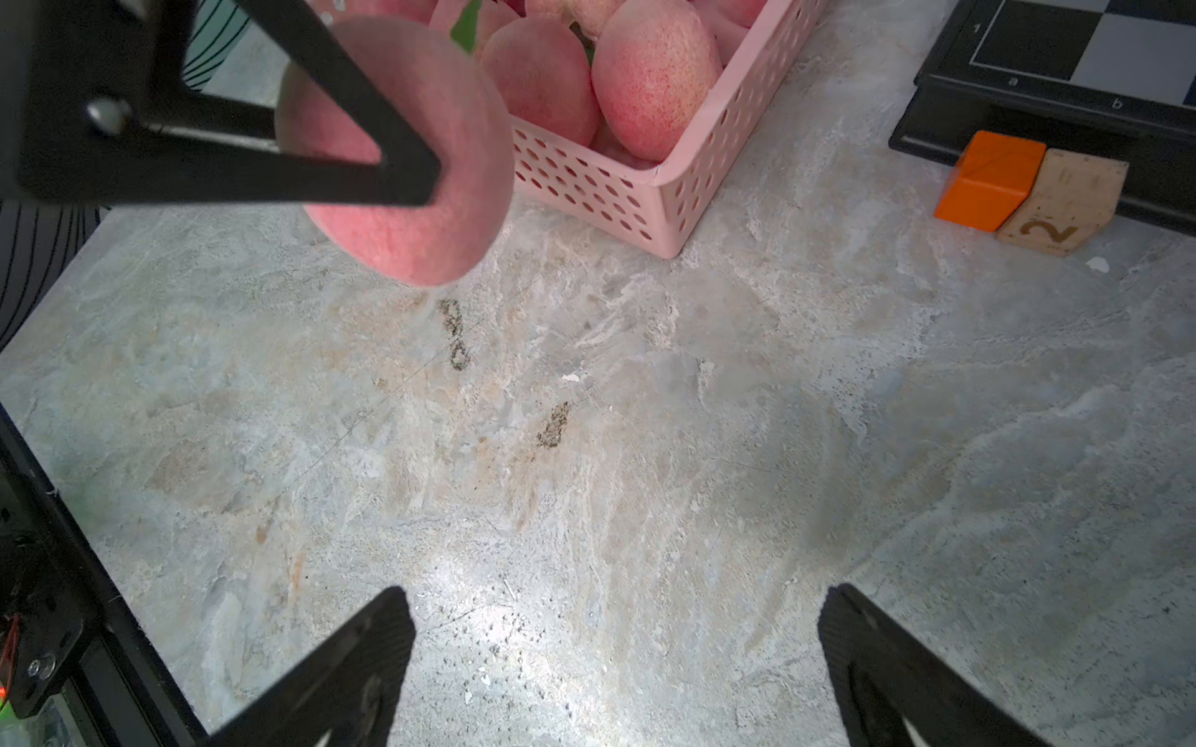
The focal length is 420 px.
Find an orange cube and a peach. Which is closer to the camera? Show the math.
Orange cube: at (990, 182), depth: about 19.8 cm
Peach: at (533, 58), depth: about 23.4 cm
Comparison: 19.8 < 23.4
Closer to the camera: orange cube
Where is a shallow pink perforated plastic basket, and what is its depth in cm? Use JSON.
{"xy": [645, 206], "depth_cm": 21.2}
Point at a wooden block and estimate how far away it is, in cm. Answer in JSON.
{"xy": [1069, 206], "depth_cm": 18.6}
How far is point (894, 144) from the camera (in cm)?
24.2
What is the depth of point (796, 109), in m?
0.267
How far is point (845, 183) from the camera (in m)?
0.245
